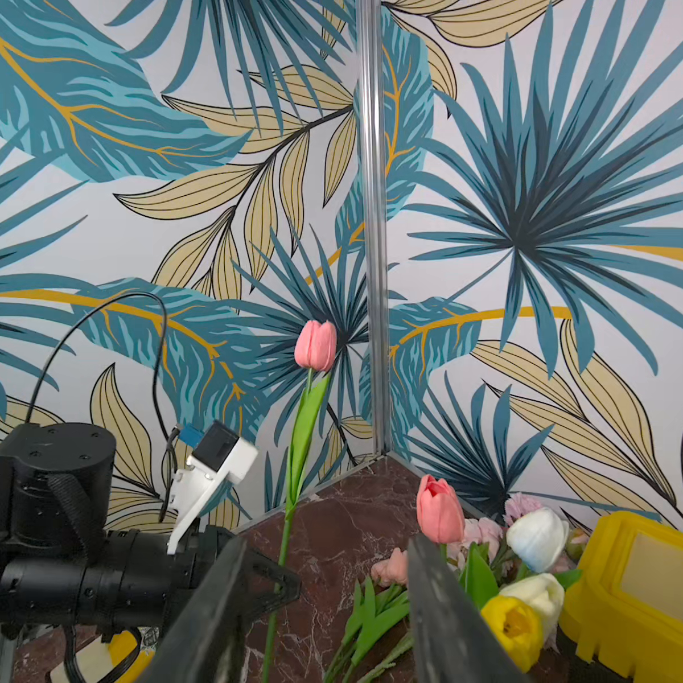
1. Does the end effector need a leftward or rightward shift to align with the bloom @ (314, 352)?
Left.
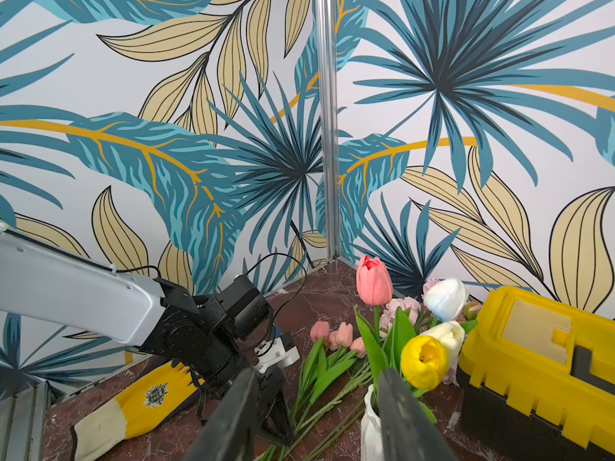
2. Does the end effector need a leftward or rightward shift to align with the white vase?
Right.
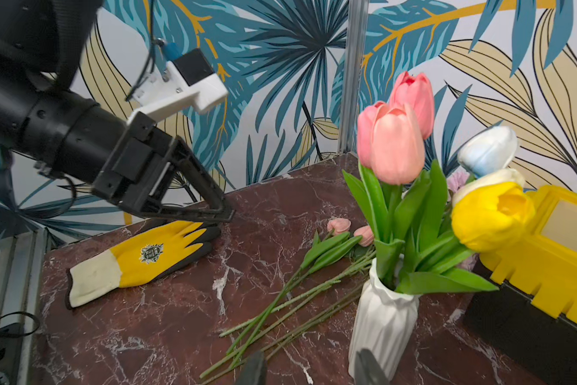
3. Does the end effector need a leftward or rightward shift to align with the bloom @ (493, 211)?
Right.
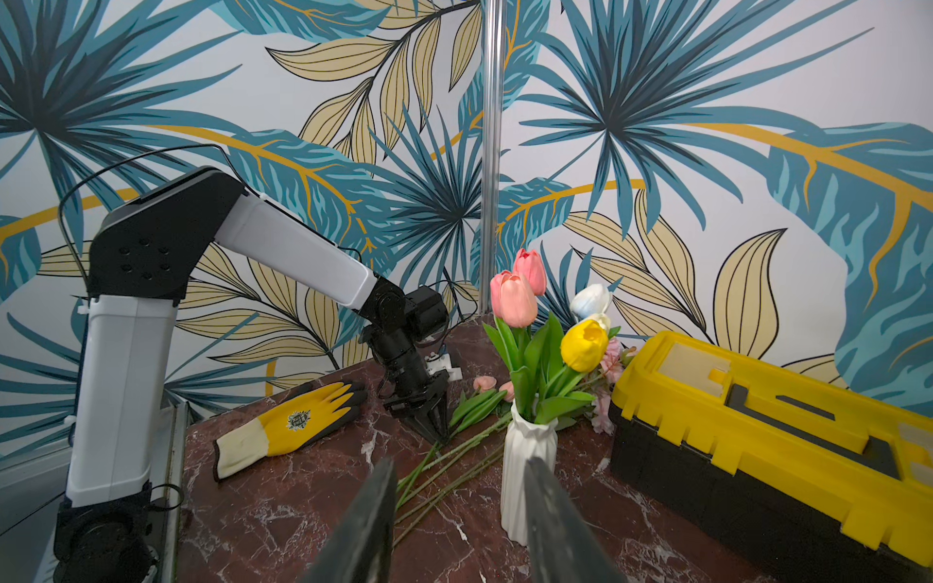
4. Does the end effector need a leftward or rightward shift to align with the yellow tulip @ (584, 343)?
Right.
